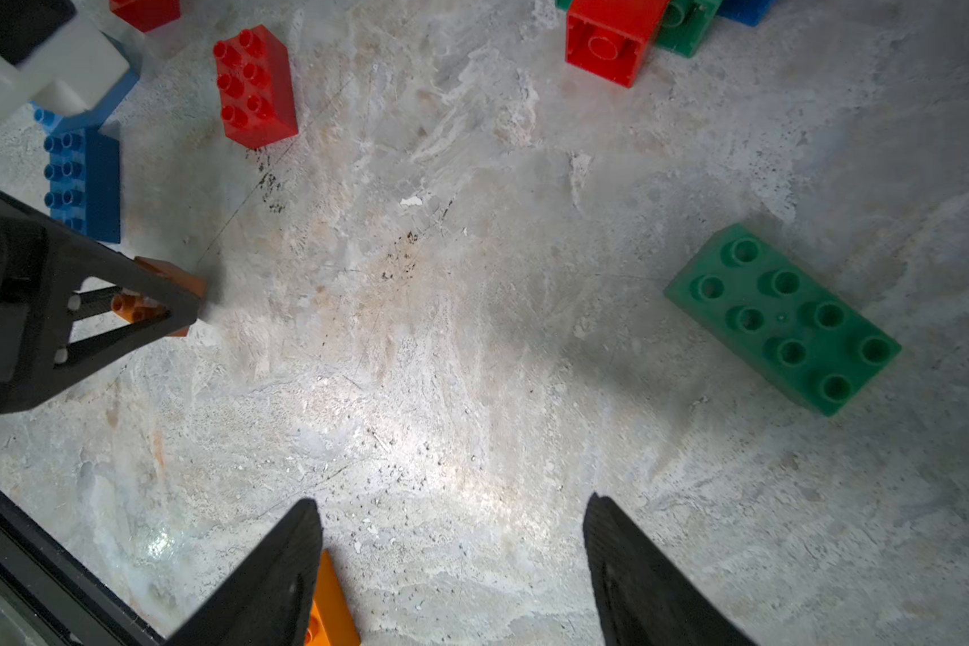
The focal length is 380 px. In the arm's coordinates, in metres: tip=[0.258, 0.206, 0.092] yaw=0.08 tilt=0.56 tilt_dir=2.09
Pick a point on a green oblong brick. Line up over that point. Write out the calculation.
Green oblong brick: pixel (779, 319)
Going straight down, the gripper lands at: (492, 425)
Gap right in the picture ≈ 0.104 m
Gap up in the picture ≈ 0.047 m
Picture right, in the arm's axes = (cos(yaw), sin(yaw)) = (cos(0.08), sin(0.08)) = (0.997, 0.080)
Picture up, in the arm's axes = (-sin(yaw), cos(yaw)) = (-0.080, 0.997)
Move = gap right · picture right + gap up · picture up = 0.104 · (0.997, 0.080) + 0.047 · (-0.080, 0.997) = (0.100, 0.055) m
Goal = tip + move = (0.258, 0.206) + (0.100, 0.055) = (0.358, 0.261) m
Distance to move = √(0.100² + 0.055²) = 0.114 m
Lined up before the move (within 0.02 m)? 0.114 ≥ 0.02, so no
